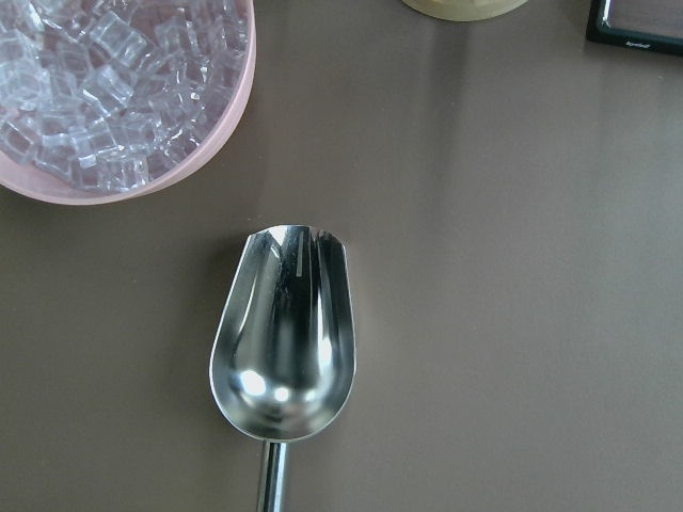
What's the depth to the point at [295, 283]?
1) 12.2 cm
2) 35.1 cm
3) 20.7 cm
2)
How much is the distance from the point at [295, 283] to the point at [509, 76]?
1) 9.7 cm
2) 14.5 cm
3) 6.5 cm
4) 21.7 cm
4)
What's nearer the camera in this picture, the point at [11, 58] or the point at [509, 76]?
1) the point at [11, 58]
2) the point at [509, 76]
1)
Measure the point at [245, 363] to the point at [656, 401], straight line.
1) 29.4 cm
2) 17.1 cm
1)
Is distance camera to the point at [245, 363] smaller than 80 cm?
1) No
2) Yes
2)
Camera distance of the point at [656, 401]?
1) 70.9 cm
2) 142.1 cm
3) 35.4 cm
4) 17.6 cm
3)
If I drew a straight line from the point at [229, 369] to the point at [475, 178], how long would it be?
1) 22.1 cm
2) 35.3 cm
1)
